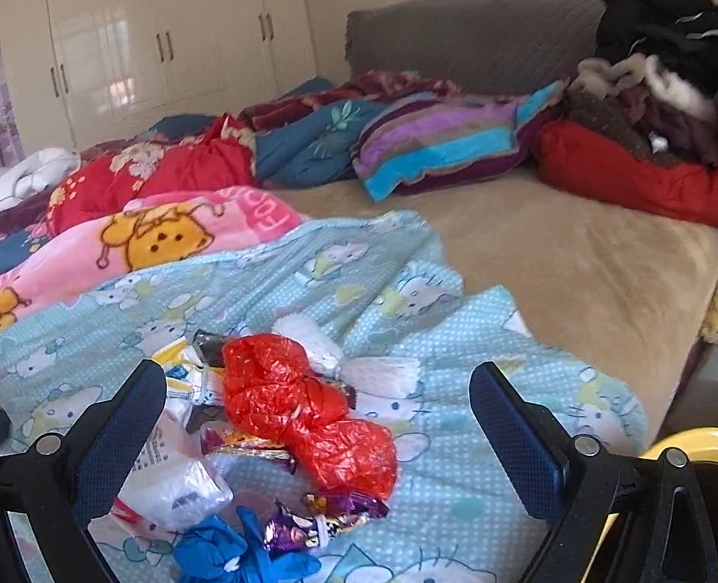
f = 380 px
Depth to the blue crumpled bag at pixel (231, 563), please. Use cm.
Approximately 17.6 centimeters
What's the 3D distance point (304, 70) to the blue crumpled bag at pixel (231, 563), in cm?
Approximately 319.0 centimeters
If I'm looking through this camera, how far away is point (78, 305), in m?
Approximately 0.456 meters
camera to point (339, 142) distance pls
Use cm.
Approximately 87.3 centimeters
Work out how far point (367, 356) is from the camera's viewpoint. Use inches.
Approximately 12.6 inches
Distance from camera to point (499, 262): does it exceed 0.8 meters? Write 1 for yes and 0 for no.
0
